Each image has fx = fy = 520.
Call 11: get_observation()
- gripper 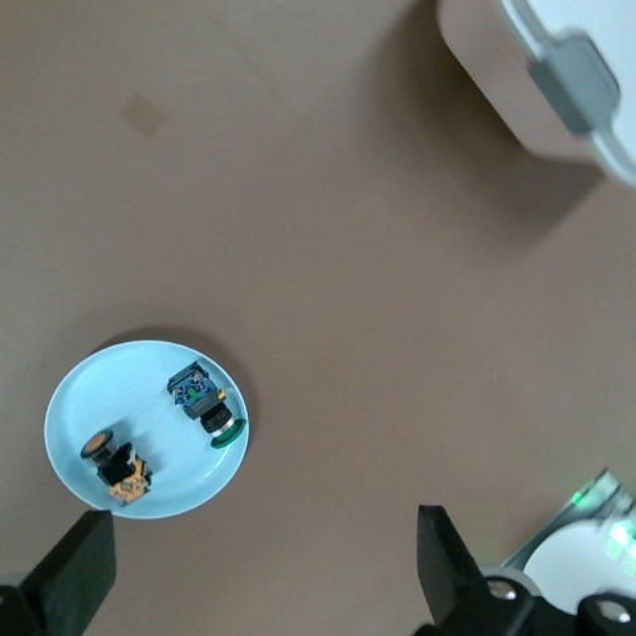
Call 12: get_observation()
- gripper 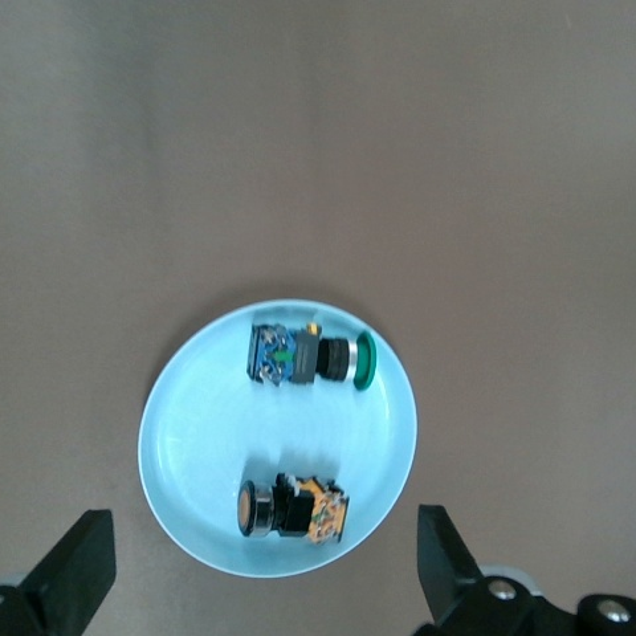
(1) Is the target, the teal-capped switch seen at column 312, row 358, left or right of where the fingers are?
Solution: right
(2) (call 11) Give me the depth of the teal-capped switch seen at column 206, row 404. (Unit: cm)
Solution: 46.8 centimeters
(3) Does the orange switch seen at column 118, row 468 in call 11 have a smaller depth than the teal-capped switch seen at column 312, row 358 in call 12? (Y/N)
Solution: N
